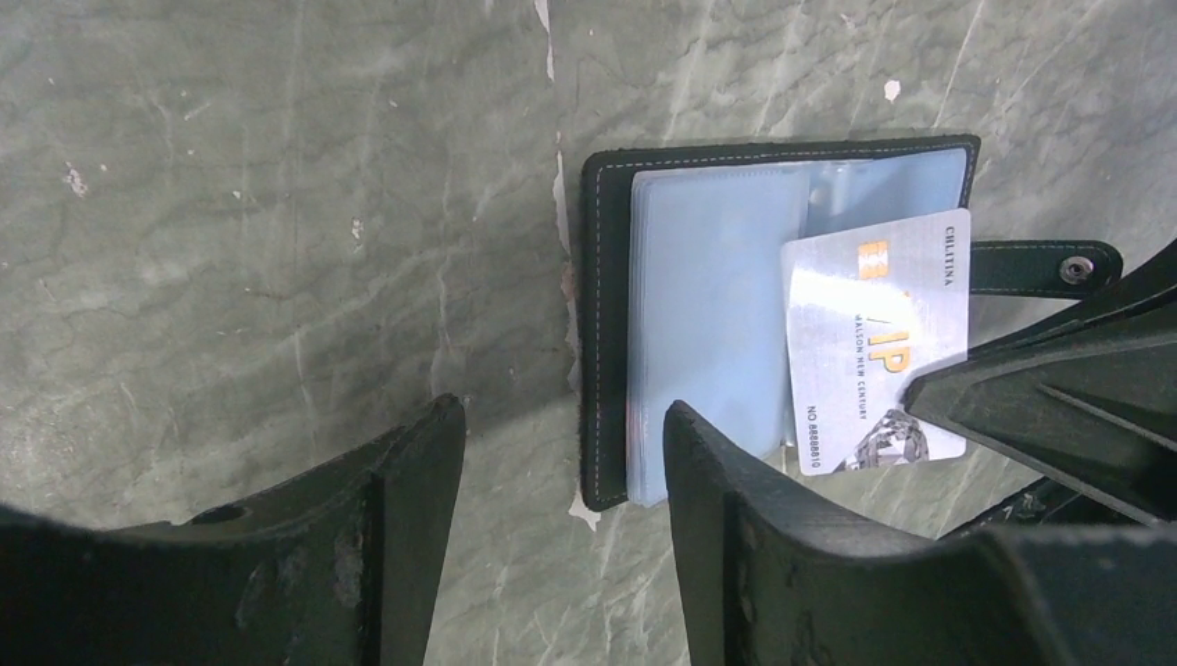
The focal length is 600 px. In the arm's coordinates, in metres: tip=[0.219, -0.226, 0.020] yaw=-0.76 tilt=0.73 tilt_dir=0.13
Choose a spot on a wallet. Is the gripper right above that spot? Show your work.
Wallet: pixel (693, 211)
Going straight down, the gripper lands at: (536, 384)
Gap right in the image ≈ 0.038 m
Gap up in the image ≈ 0.046 m
Image right, in the arm's axes = (cos(yaw), sin(yaw)) = (cos(-0.76), sin(-0.76)) = (0.725, -0.689)
Image up, in the arm's axes = (-sin(yaw), cos(yaw)) = (0.689, 0.725)
Move = gap right * image right + gap up * image up = 0.038 * (0.725, -0.689) + 0.046 * (0.689, 0.725) = (0.059, 0.007) m
Target = tip + move = (0.219, -0.226) + (0.059, 0.007) = (0.278, -0.219) m
Length of the move = sqrt(0.059^2 + 0.007^2) = 0.059 m
Lined up (within 0.02 m)? 0.059 >= 0.02, so no
